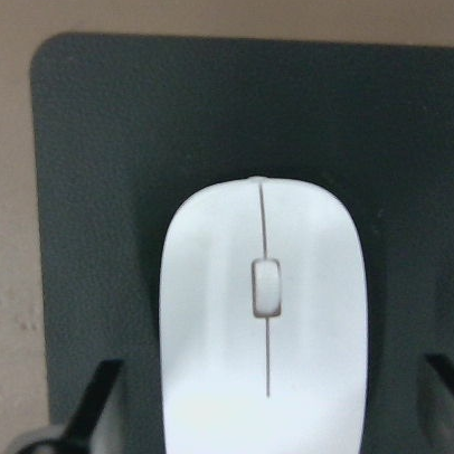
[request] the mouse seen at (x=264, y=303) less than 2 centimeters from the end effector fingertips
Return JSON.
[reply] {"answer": false}
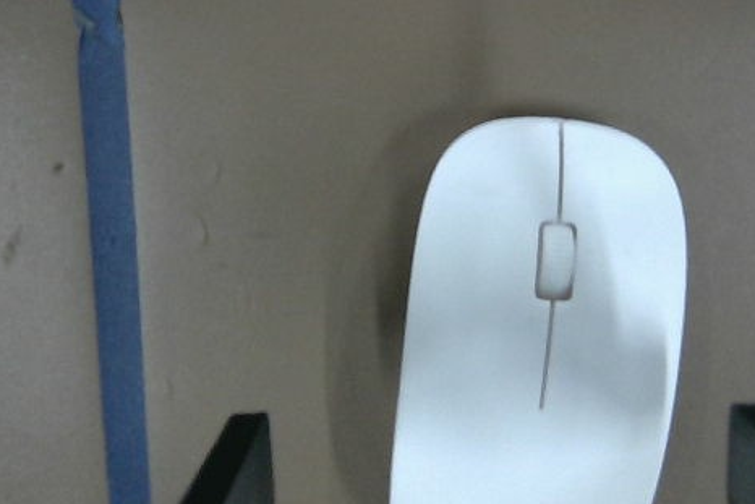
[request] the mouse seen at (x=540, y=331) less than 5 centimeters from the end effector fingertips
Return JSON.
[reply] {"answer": true}
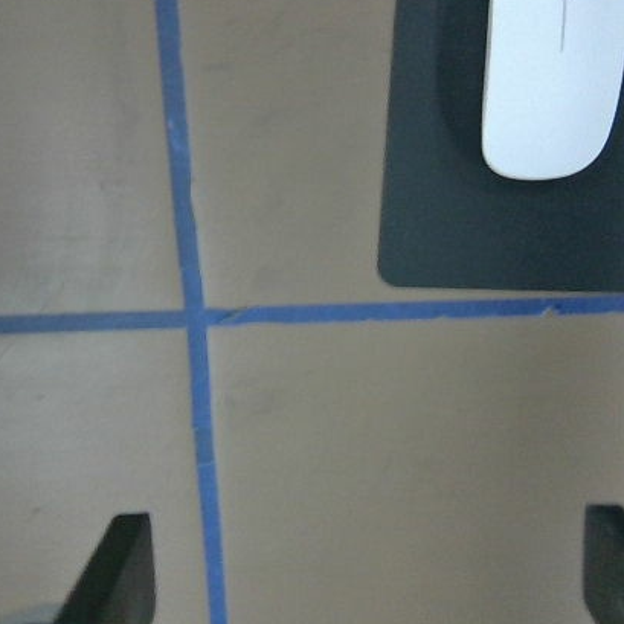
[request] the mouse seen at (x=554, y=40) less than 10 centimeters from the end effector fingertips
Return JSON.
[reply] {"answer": false}
